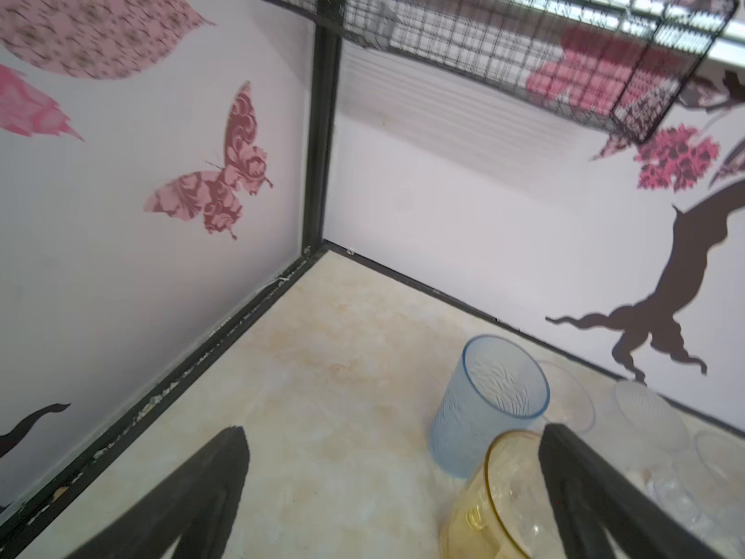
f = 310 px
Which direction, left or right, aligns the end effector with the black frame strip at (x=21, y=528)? left
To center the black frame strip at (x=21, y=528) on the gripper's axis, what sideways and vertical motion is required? 0.324 m to the left and 0.229 m down
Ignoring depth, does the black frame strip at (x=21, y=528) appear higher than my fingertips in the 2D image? no
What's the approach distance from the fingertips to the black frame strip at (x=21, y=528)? around 0.092 m
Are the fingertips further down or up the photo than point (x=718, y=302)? down
